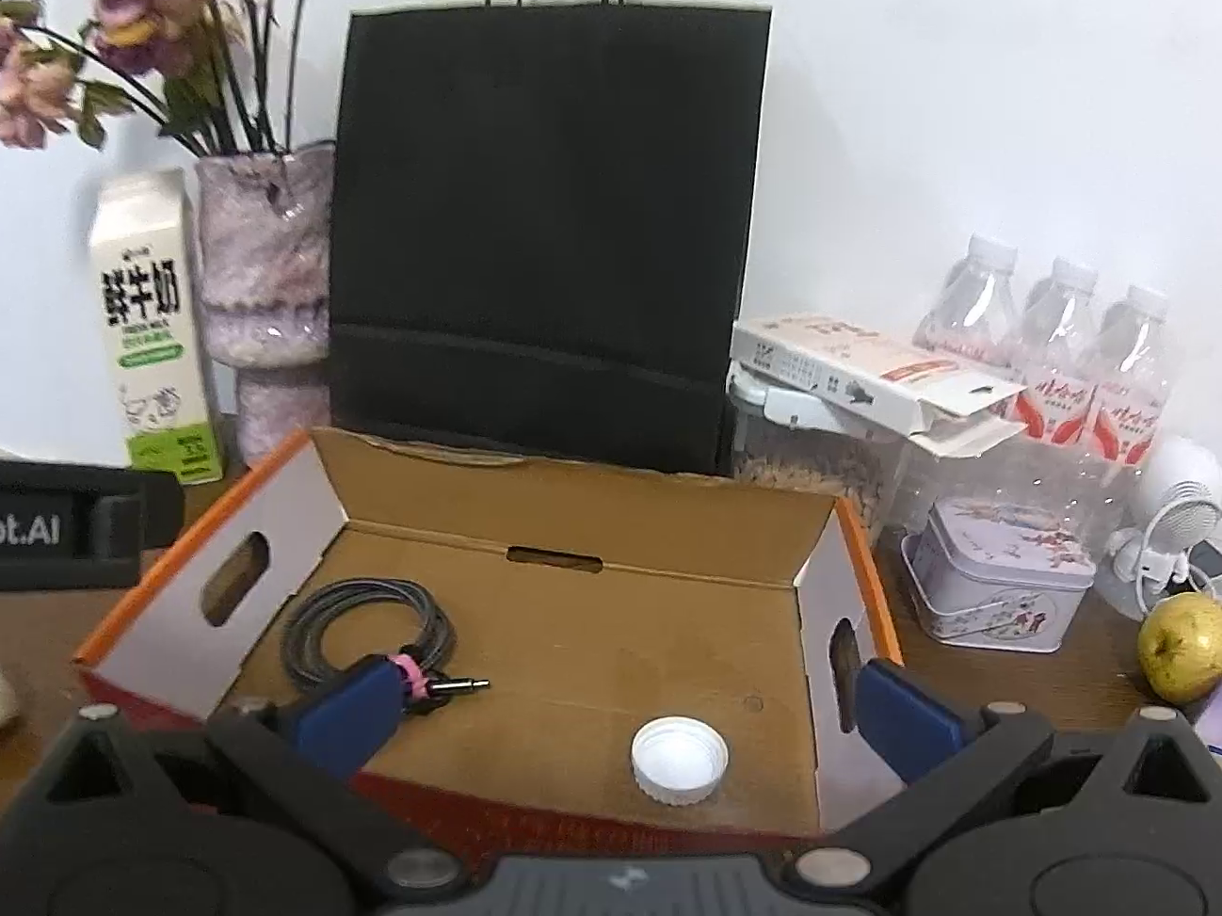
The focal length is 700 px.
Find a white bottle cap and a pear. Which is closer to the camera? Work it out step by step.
White bottle cap: pixel (679, 761), depth ≈ 28.1 cm
Pear: pixel (1190, 648), depth ≈ 31.3 cm
Compare the depths: 28.1 < 31.3
Answer: white bottle cap
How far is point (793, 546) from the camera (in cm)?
40.6
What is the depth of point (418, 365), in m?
0.409
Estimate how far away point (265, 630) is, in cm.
33.9
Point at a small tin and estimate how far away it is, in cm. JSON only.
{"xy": [997, 586], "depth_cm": 36.5}
